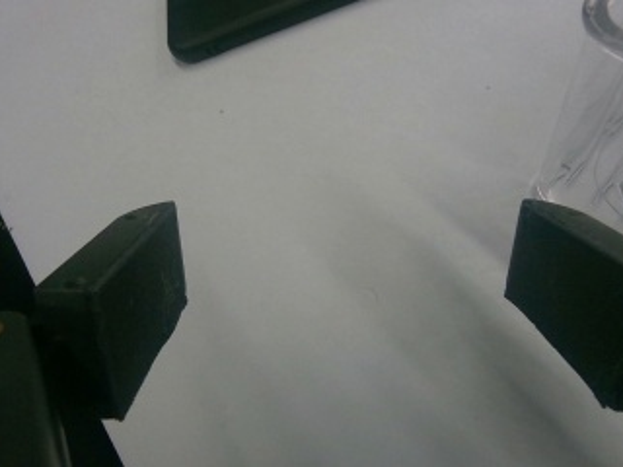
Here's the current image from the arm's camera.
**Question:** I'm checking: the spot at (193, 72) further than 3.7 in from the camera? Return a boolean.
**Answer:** true

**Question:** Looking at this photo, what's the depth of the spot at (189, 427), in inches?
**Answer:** about 5.6 in

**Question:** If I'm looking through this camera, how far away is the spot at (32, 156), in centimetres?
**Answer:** about 22.2 cm

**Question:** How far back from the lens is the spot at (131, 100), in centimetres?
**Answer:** about 21.4 cm

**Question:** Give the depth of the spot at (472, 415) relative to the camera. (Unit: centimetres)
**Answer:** about 11.9 cm

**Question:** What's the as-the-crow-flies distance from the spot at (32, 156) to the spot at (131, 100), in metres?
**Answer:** about 0.062 m

